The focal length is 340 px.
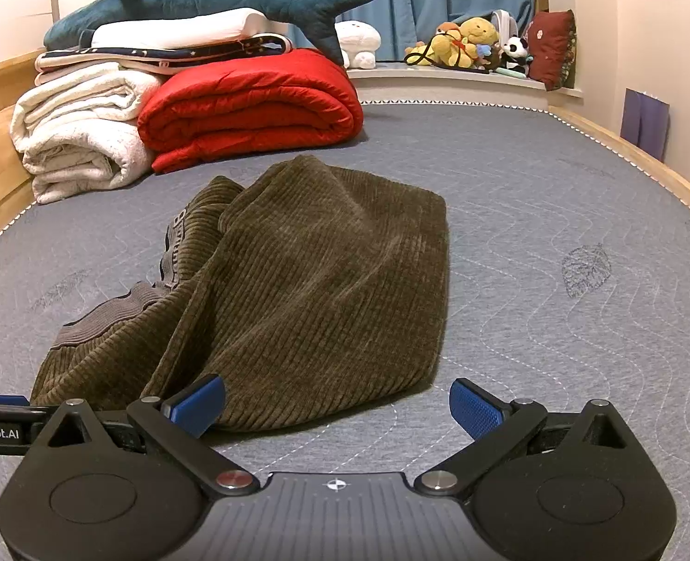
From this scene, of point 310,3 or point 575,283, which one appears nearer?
point 575,283

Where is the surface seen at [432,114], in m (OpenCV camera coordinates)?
(0.292, -0.556, 1.045)

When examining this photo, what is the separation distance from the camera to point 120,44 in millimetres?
671

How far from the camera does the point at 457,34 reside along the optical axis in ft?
3.81

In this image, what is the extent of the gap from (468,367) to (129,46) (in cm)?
111.1

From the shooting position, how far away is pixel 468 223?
1.581ft

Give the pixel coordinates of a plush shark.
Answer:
(211, 9)

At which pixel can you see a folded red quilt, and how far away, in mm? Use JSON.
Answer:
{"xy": [253, 107], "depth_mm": 750}

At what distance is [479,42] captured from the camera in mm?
1135

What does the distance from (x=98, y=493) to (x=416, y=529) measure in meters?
0.06

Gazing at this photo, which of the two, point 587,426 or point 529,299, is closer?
point 587,426

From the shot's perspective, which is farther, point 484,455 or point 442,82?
point 442,82

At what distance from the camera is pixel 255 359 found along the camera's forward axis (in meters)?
0.28

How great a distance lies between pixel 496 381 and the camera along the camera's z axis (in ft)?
0.89

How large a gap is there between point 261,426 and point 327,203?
0.27m

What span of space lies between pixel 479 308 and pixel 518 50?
1398 mm

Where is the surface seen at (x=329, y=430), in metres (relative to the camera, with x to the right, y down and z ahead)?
(-0.012, 0.116, 0.252)

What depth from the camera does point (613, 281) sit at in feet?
1.18

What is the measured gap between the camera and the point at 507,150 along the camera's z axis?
759 mm
